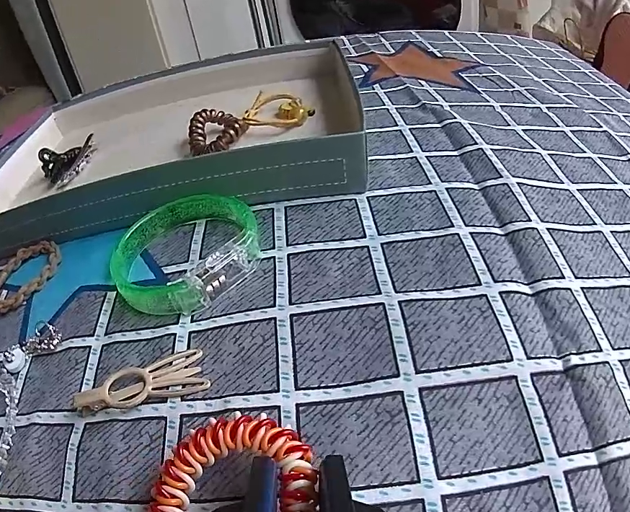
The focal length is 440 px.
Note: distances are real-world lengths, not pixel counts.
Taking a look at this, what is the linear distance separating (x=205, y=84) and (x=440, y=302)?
32.3 cm

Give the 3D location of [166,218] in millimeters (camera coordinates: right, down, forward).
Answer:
(-80, -23, 233)

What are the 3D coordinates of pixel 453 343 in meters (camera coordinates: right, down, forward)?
(0.053, 0.031, 0.160)

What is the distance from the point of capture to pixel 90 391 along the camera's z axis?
0.152 meters

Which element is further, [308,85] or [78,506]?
[308,85]

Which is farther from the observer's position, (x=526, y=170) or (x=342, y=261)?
(x=526, y=170)

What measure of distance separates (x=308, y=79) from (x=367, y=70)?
0.058 meters

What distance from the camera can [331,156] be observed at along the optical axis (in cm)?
22.4

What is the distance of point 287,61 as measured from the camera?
1.261 feet

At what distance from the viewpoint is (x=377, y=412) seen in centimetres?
14.3

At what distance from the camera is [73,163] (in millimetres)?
317

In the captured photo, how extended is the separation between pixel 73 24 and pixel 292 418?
1211 mm

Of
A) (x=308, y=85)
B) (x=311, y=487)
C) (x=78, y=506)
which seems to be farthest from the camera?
(x=308, y=85)

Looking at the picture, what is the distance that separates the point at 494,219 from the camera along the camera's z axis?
0.708 feet

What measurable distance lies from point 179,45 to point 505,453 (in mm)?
1309

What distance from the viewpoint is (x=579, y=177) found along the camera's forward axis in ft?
0.796

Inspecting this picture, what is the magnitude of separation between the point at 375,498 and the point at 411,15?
137.7cm

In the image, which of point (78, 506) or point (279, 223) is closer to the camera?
point (78, 506)

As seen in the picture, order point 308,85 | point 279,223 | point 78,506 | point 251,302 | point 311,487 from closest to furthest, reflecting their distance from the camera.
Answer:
point 311,487
point 78,506
point 251,302
point 279,223
point 308,85

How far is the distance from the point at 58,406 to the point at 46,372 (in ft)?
0.081

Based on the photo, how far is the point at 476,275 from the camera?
7.28 inches

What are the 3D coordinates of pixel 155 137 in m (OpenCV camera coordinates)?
(-0.125, -0.101, 0.336)

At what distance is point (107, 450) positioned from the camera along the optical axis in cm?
14.0
